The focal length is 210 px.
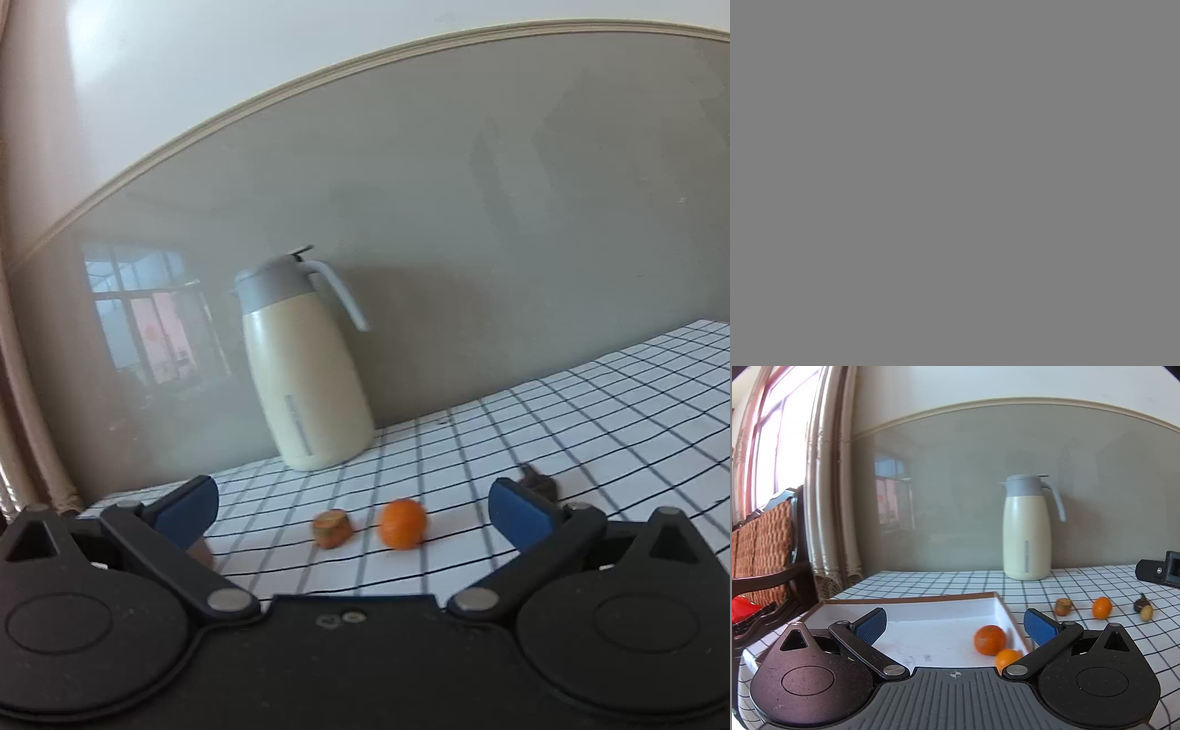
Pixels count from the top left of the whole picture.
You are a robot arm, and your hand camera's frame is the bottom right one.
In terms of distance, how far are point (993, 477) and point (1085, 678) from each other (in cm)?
60.9

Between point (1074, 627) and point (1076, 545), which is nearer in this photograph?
point (1074, 627)

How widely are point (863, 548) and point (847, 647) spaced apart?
73.6 centimetres

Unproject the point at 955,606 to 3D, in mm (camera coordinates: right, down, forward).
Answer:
(-2, 78, 340)

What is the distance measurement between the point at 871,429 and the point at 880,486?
24.6 cm

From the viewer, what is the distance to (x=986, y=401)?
0.534 meters

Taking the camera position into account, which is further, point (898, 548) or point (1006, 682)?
point (898, 548)

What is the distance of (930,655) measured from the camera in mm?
253

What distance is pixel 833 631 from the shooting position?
8.0cm

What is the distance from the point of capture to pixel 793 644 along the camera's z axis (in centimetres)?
6.8

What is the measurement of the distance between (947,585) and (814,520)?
1.669 feet

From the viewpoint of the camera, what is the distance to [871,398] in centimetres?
62.0

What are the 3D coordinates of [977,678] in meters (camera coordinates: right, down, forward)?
(0.007, 0.037, 0.057)

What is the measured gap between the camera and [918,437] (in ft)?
1.999

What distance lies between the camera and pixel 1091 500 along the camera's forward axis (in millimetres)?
523

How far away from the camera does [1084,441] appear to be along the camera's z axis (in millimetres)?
488

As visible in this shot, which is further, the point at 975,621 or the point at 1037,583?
the point at 1037,583
